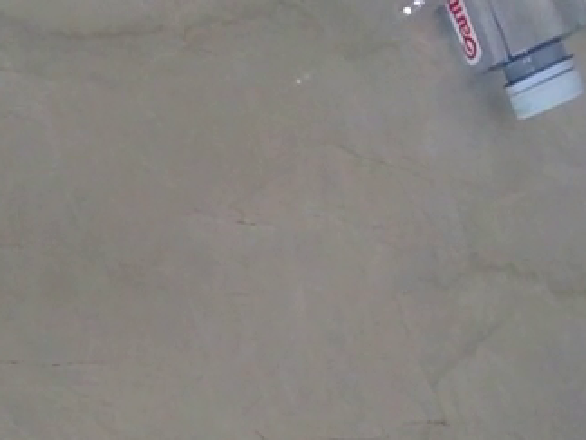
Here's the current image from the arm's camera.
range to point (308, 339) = 26.8 cm
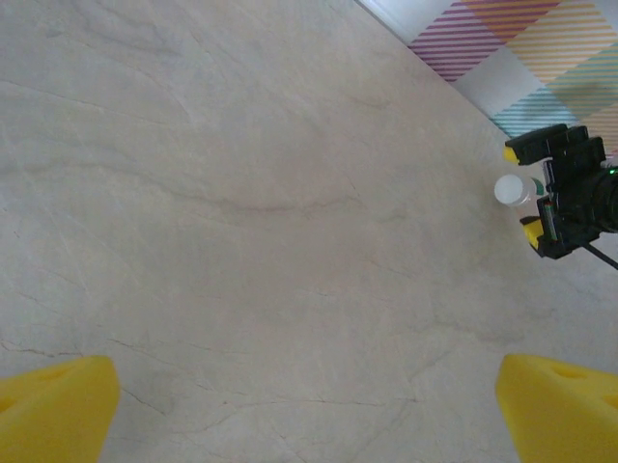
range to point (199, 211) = 27.3 cm
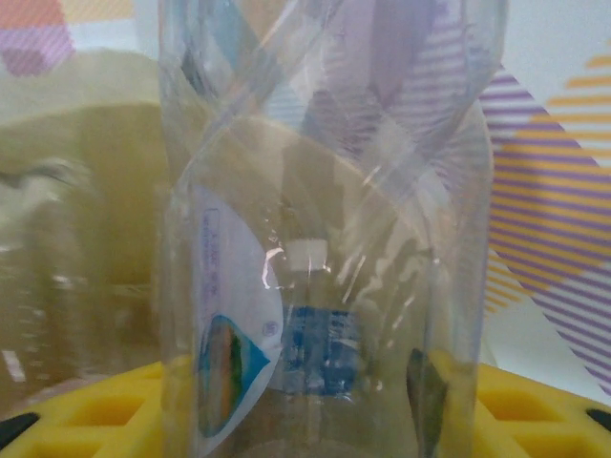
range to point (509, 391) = 7.1 cm
